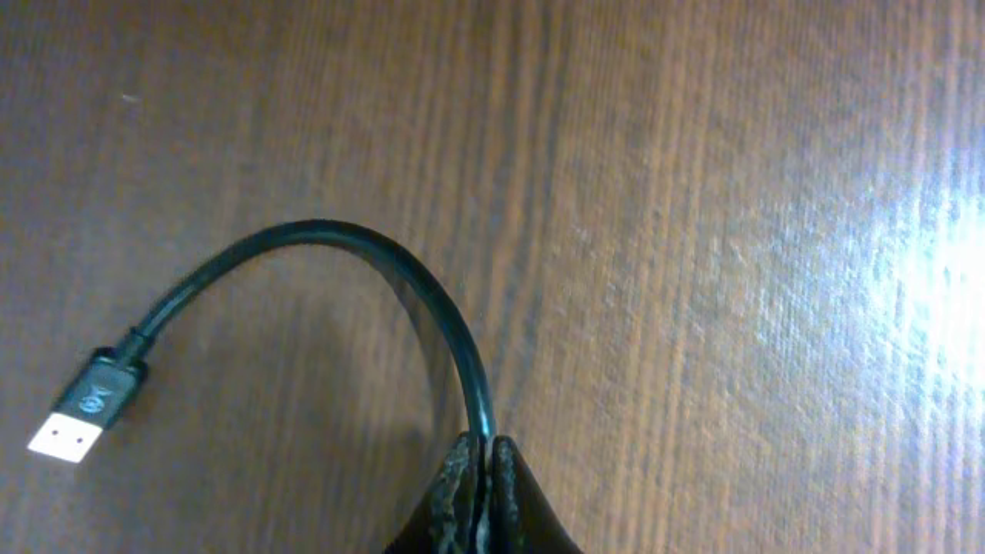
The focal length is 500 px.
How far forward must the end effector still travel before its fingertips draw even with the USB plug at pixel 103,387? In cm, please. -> Looks like 4.4 centimetres.
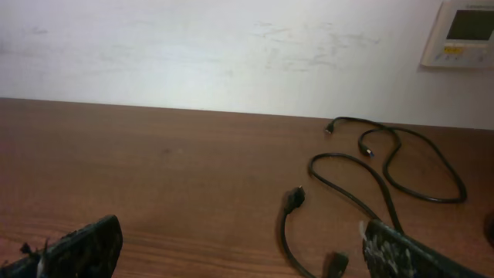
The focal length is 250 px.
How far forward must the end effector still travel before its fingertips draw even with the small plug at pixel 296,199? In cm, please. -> Looks like 21.8 centimetres.
